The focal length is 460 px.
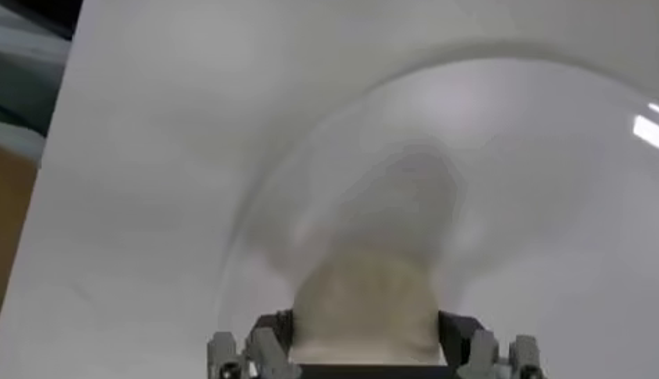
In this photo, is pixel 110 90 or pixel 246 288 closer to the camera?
pixel 246 288

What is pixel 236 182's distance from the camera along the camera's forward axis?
27.4 cm

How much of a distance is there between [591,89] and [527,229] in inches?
3.31

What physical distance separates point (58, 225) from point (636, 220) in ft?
1.113

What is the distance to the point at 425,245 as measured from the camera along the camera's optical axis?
0.856 feet

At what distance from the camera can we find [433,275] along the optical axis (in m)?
0.259

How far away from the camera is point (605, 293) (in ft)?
0.835

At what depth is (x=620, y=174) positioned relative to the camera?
253 millimetres

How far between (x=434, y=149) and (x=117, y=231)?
0.193 meters

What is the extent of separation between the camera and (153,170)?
0.277m

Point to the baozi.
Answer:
(366, 304)

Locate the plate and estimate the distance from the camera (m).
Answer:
(561, 207), 0.259 m

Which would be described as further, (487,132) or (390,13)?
(390,13)

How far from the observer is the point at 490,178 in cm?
26.0

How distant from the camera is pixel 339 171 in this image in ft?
0.832

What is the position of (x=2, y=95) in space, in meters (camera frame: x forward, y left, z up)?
(0.822, 0.576, 0.165)

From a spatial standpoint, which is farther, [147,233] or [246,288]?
[147,233]

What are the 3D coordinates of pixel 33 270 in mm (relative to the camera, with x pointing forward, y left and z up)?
(272, 176, -48)

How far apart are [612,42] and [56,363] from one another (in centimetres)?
38.6
